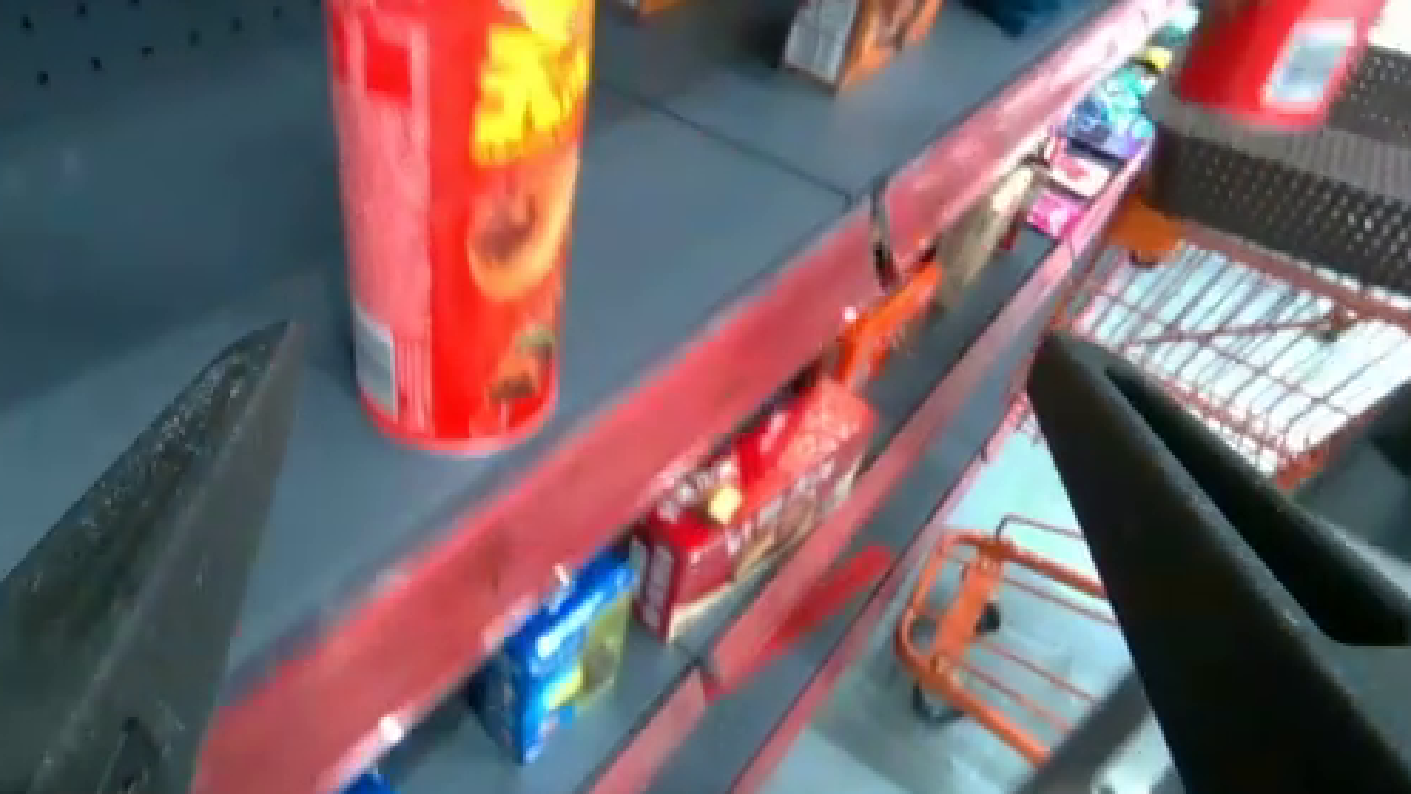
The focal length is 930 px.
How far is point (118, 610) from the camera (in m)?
0.078
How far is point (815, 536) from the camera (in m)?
0.795
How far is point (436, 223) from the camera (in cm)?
23.3
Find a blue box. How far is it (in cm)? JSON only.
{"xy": [553, 667], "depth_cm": 57.7}
